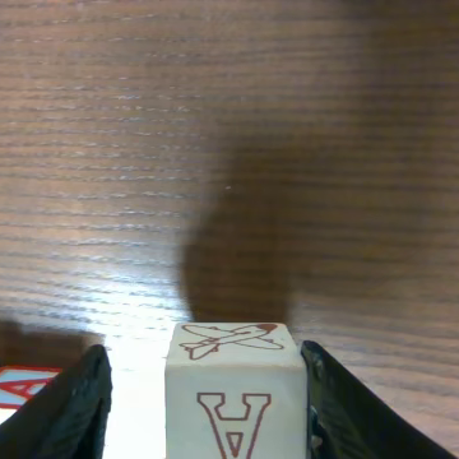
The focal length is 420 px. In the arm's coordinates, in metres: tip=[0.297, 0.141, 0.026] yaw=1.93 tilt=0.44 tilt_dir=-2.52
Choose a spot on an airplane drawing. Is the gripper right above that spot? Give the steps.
Airplane drawing: pixel (246, 335)
Going straight down, the gripper lands at: (195, 379)
Error right in the picture ≈ 0.012 m
Error up in the picture ≈ 0.008 m
Picture right, in the arm's axes = (cos(yaw), sin(yaw)) = (cos(1.93), sin(1.93)) = (-0.352, 0.936)
Picture up, in the arm's axes = (-sin(yaw), cos(yaw)) = (-0.936, -0.352)
Move = error right · picture right + error up · picture up = 0.012 · (-0.352, 0.936) + 0.008 · (-0.936, -0.352) = (-0.012, 0.008) m
Target = tip + move = (0.297, 0.141) + (-0.012, 0.008) = (0.285, 0.149) m
Distance to move = √((-0.012)² + 0.008²) = 0.014 m
Lined up (within 0.02 m)? 0.014 < 0.02, so yes
